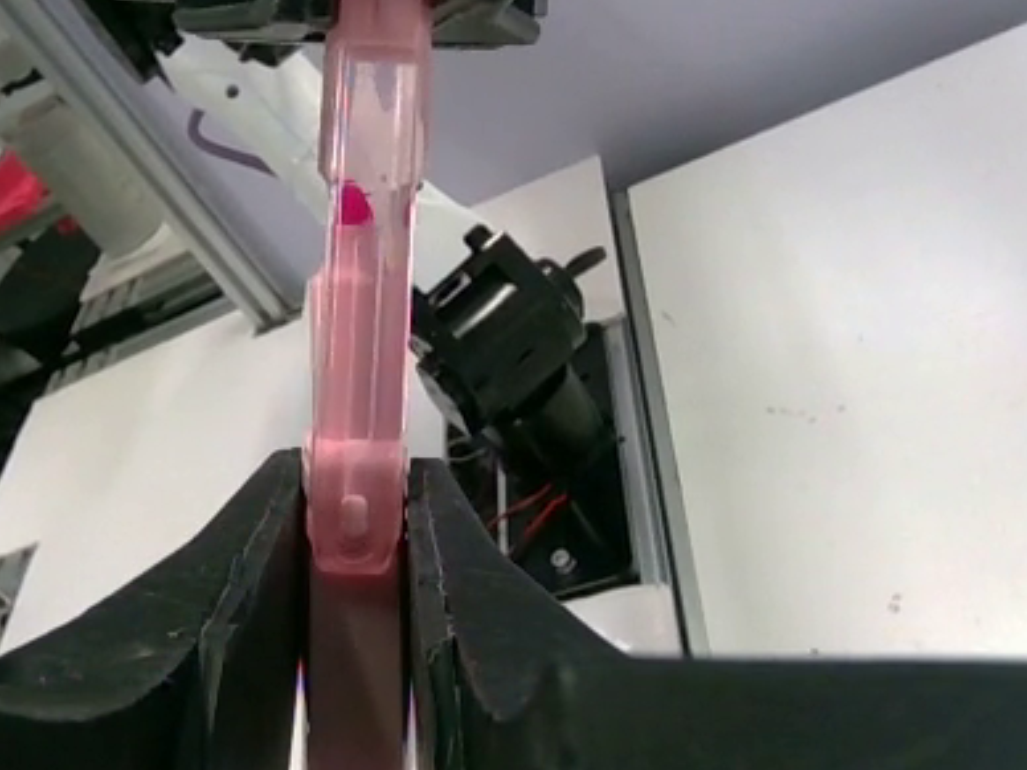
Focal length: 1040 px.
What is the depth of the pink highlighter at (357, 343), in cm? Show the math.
True size ≈ 1.1 cm
Opposite edges: (312, 342), (405, 345)
Size in the image = √((405 - 312)² + (345 - 342)²) = 93 px
Distance from the camera = focal length · true size / size in the image = 1040 · 1.1 / 93 = 12.3 cm
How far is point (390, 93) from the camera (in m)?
0.123
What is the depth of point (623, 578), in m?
0.520
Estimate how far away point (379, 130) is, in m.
0.122
